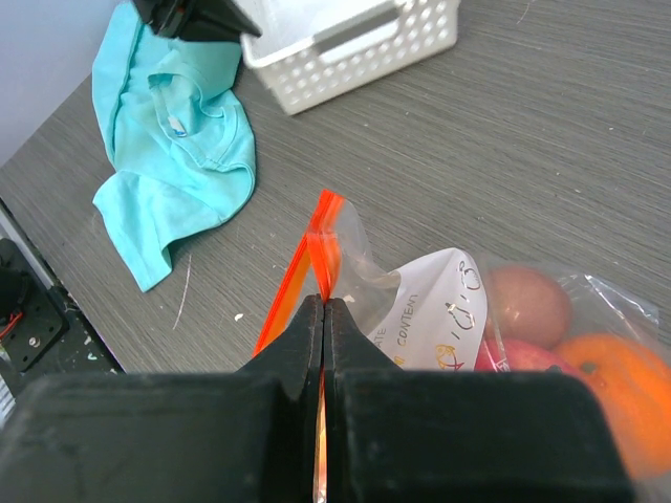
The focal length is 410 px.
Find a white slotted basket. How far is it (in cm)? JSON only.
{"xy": [320, 49], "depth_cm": 37.6}
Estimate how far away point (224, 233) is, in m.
0.43
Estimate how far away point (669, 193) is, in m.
0.30
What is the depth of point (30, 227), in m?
0.54
